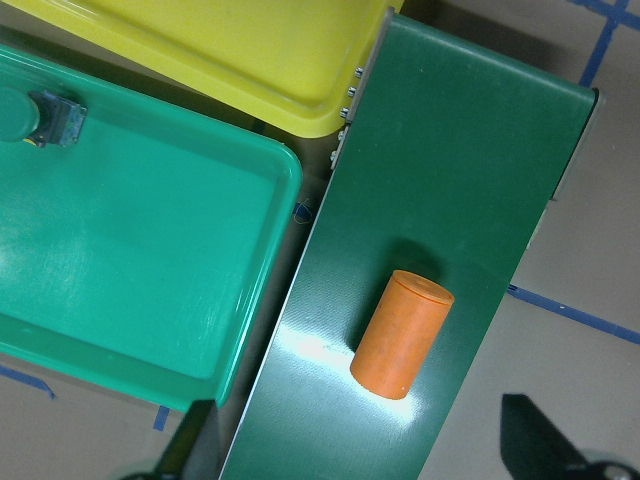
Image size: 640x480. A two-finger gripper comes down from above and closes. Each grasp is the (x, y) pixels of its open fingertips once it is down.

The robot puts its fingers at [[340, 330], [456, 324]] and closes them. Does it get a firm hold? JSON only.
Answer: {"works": true}

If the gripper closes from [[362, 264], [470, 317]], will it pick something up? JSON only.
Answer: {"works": true}

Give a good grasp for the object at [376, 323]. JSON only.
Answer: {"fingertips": [[354, 312], [438, 347]]}

